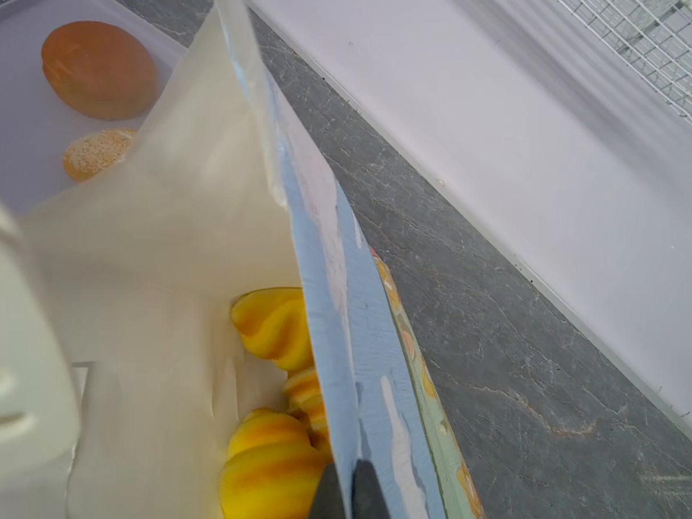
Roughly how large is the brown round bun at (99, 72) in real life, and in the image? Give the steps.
Actual size ≈ 9.0 cm
Opposite edges: (99, 22), (99, 118)
Apparent size = 118 − 22 = 96 px
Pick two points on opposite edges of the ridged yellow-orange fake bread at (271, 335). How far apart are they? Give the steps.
Actual size ≈ 5.0 cm
Opposite edges: (264, 289), (276, 364)
Apparent size = √((276 − 264)² + (364 − 289)²) = 76 px
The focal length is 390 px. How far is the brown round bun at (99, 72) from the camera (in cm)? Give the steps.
Depth = focal length × actual size ÷ apparent size = 390 × 9.0 ÷ 96 = 36.6 cm
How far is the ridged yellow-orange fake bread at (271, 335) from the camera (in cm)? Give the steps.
Depth = focal length × actual size ÷ apparent size = 390 × 5.0 ÷ 76 = 25.7 cm
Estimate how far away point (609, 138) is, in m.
0.42
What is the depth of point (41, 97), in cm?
36.8
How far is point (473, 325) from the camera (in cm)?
45.6
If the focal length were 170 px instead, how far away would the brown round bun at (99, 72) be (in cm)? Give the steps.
Depth = focal length × actual size ÷ apparent size = 170 × 9.0 ÷ 96 = 15.9 cm
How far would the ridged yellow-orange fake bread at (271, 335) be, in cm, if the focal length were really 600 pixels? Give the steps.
Depth = focal length × actual size ÷ apparent size = 600 × 5.0 ÷ 76 = 39.5 cm
